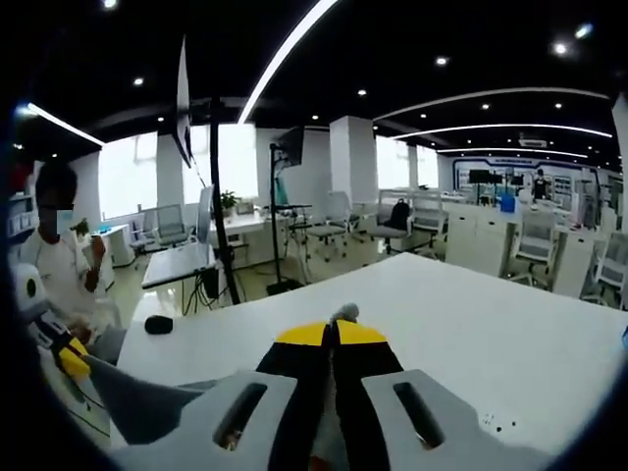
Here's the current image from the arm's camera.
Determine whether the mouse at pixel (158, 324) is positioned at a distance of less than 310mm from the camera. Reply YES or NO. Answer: NO
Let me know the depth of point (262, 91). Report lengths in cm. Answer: Roughly 267.4cm from the viewpoint.
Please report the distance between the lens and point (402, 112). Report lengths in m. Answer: That's 4.090m.
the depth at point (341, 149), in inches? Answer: Close to 172.7in.
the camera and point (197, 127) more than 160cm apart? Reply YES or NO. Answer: YES
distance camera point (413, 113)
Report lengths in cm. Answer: Around 412.7cm.
